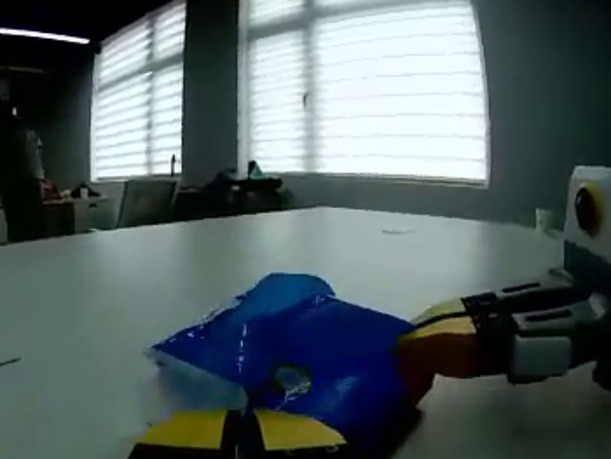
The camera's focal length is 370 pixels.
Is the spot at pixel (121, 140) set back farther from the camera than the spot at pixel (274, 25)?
yes

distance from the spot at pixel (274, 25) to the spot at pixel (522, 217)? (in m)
2.17

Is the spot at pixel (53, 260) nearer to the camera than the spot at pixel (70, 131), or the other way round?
spot at pixel (53, 260)

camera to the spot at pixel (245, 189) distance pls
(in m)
2.22

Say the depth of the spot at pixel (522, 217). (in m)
1.79

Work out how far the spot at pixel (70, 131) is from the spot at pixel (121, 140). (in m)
1.42

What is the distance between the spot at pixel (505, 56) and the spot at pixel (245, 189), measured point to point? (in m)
1.76

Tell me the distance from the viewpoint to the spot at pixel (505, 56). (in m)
1.71

